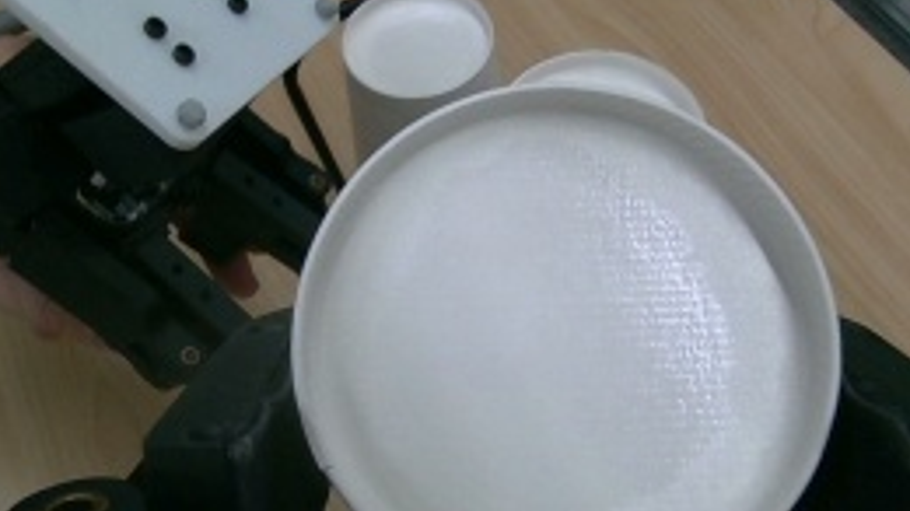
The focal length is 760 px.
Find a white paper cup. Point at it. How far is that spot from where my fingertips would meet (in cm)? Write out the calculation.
Where the fingertips would meet: pixel (541, 362), depth ~ 11.2 cm
White paper cup: pixel (418, 29), depth ~ 27.5 cm
Ahead = object depth - fingertip depth = 27.5 - 11.2 = 16.3 cm
Right of the fingertips ~ -3.2 cm
Down from the fingertips ~ -11.1 cm
Total distance = sqrt(ahead**2 + right**2 + down**2) = sqrt(16.3**2 + (-3.2)**2 + (-11.1)**2) = 20.0 cm
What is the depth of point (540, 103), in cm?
8.2
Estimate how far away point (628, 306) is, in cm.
8.1
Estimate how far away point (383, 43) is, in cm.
27.1
